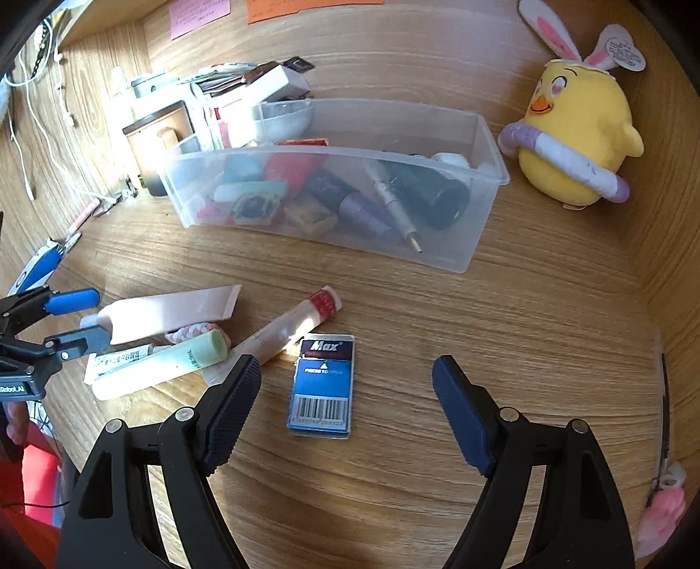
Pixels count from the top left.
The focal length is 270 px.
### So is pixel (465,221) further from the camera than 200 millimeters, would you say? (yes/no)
No.

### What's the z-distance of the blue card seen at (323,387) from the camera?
The blue card seen at (323,387) sits about 118 millimeters away.

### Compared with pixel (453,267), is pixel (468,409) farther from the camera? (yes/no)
No.

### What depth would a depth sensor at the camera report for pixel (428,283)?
Roughly 164 millimeters.

